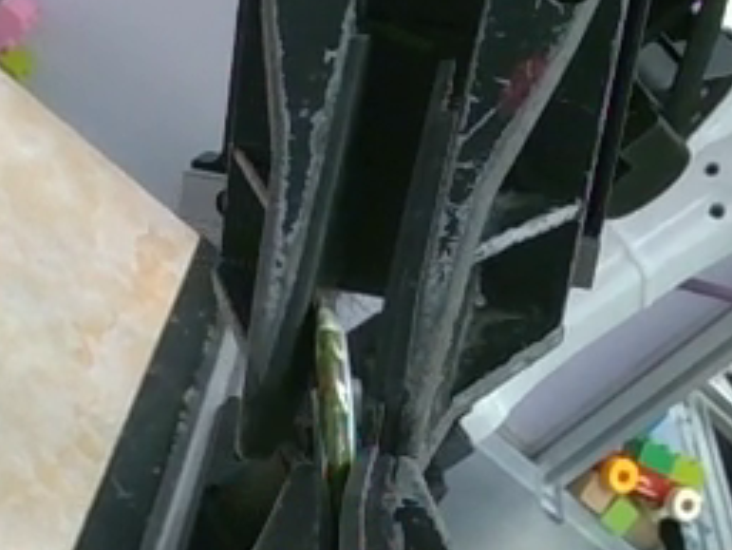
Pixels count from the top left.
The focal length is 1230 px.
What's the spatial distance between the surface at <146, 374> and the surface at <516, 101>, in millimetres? roughly 530 millimetres
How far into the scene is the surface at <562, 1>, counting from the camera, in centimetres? roughly 19.2 centimetres
